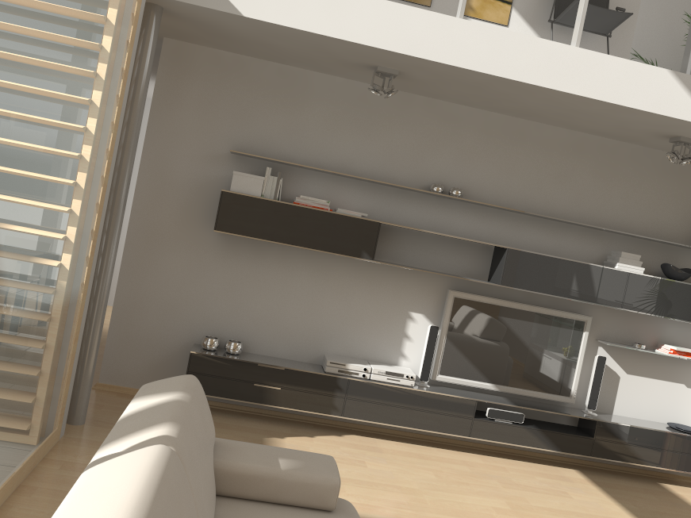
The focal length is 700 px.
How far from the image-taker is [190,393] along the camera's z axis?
264 centimetres

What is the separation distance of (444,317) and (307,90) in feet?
6.81

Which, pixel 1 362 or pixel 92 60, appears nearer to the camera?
pixel 1 362

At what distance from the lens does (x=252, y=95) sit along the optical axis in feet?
17.6

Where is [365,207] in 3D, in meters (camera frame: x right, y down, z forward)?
(0.16, -0.41, 5.53)

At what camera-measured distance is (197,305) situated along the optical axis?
5.43m

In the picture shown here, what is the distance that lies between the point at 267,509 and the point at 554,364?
3581mm

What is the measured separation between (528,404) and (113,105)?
3.83m

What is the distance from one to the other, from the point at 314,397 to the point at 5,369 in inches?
106

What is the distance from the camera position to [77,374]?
448 centimetres

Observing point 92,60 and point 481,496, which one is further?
point 481,496

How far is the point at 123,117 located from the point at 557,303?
3.66 meters

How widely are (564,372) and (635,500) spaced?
3.52 ft

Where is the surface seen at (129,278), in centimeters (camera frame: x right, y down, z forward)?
(-164, 14, 536)

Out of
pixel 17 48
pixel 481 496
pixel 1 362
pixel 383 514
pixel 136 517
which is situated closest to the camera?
pixel 136 517

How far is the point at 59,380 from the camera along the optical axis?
155 inches

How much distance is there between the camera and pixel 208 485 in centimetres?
243

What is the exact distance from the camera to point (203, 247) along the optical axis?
17.7 ft

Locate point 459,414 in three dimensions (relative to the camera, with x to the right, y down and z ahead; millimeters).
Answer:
(880, 1197, 5425)

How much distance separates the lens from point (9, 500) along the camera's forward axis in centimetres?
333

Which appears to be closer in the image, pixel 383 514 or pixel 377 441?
pixel 383 514

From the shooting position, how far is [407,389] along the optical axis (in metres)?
5.37

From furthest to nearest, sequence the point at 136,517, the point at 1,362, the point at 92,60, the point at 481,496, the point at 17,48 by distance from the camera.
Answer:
the point at 481,496
the point at 92,60
the point at 1,362
the point at 17,48
the point at 136,517
